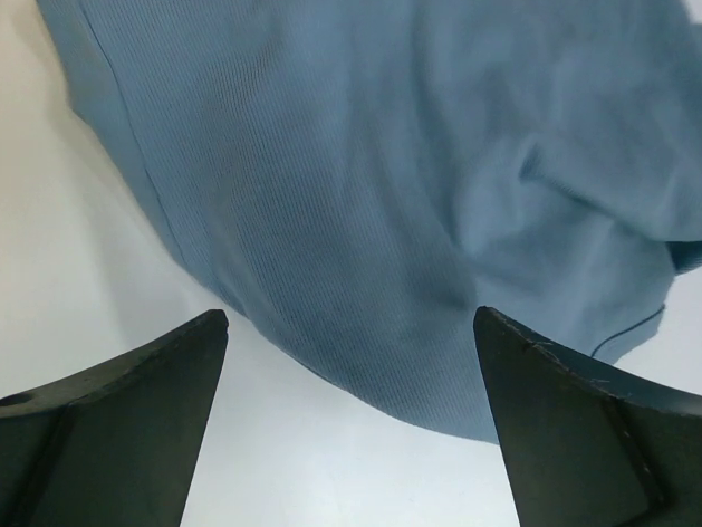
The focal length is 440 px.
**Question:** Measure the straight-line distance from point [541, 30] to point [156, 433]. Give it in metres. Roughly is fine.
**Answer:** Roughly 0.20 m.

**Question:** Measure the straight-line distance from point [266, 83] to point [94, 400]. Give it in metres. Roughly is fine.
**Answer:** Roughly 0.13 m.

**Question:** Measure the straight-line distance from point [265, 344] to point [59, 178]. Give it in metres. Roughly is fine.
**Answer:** Roughly 0.12 m.

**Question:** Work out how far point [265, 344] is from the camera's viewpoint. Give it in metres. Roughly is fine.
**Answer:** Roughly 0.21 m.

